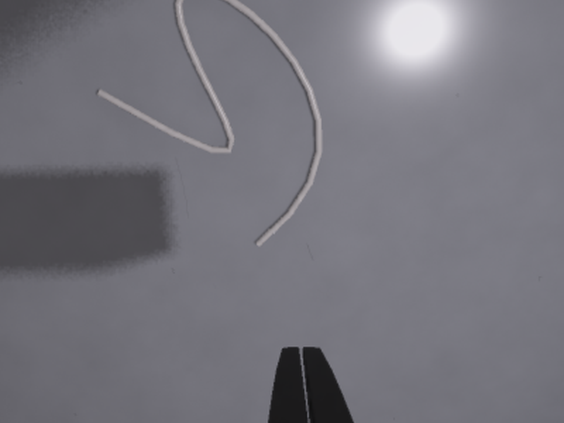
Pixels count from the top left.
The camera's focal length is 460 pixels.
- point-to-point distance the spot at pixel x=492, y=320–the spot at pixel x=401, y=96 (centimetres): 20.3
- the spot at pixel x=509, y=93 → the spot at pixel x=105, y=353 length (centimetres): 36.0
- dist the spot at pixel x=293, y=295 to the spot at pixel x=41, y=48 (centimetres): 24.6
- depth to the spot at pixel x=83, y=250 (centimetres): 33.6
